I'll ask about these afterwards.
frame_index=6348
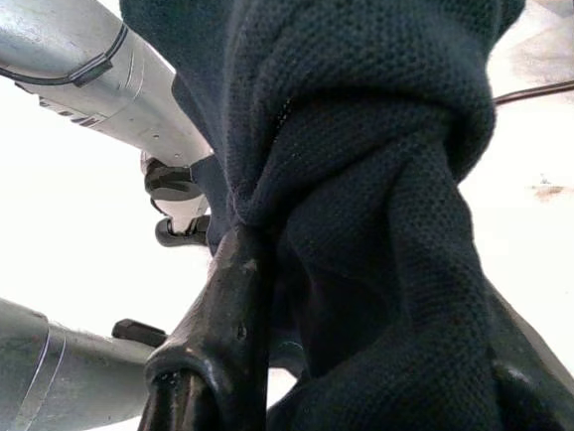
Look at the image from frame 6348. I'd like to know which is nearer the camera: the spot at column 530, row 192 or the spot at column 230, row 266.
spot at column 230, row 266
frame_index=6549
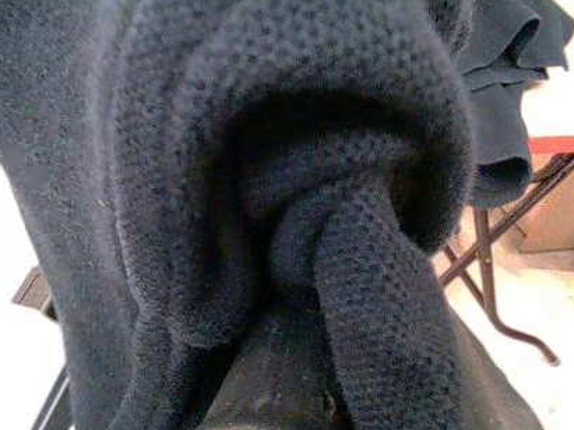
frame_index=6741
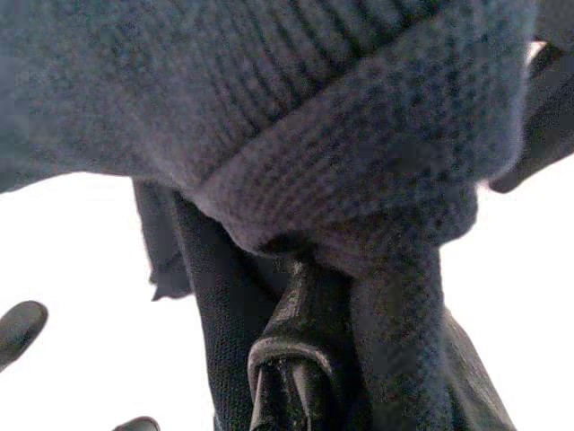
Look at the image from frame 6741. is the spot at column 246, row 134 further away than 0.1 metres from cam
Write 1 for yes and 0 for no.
0
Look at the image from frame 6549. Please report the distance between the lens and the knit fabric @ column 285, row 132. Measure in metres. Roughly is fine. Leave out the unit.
0.06
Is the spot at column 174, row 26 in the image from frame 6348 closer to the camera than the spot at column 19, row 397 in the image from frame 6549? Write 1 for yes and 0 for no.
1
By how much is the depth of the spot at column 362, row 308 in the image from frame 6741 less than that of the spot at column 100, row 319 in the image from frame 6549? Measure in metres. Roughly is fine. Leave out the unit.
0.05
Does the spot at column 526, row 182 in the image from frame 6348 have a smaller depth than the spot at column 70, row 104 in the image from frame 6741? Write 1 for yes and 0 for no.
0
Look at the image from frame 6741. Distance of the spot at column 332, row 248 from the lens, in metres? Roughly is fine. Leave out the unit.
0.06
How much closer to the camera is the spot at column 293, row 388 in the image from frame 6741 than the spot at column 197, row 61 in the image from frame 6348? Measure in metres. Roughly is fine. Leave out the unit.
0.03
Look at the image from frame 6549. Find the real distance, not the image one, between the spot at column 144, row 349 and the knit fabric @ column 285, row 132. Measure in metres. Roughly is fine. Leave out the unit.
0.04
